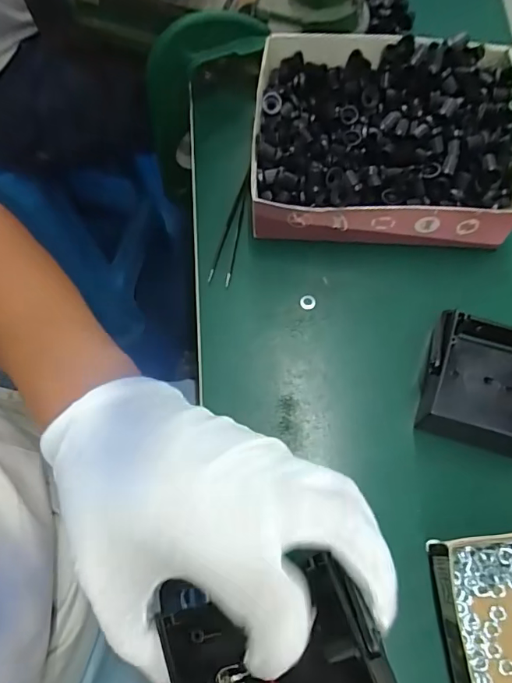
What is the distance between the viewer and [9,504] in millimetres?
299

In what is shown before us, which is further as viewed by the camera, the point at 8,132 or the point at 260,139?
the point at 8,132

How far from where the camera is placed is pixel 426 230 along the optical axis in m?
0.38

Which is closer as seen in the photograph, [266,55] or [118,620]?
[118,620]

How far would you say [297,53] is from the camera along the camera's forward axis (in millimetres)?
438

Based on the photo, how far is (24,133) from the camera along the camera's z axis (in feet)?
2.21

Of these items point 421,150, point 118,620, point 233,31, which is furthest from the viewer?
point 233,31

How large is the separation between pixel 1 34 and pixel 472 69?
532 mm

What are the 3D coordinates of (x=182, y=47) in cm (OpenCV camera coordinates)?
(-5.8, -22.4, 42.5)

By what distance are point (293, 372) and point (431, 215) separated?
150mm

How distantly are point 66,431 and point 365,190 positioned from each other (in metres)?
0.27

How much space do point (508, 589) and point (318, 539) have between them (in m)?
0.20

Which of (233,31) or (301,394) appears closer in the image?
(301,394)

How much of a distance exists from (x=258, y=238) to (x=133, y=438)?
0.24m

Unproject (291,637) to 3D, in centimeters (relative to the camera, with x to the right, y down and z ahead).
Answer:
(1.3, 10.8, 15.1)

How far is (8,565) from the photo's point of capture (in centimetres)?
27.2

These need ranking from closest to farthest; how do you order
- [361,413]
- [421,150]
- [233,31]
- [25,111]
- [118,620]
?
[118,620] < [361,413] < [421,150] < [233,31] < [25,111]

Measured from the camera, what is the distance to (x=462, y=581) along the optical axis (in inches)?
10.94

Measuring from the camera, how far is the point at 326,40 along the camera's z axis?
43.2cm

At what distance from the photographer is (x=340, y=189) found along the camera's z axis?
14.55 inches

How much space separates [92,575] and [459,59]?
17.42 inches

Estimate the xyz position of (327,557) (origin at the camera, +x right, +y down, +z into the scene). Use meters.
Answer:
(0.030, 0.090, 0.179)

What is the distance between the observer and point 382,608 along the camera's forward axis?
0.17m
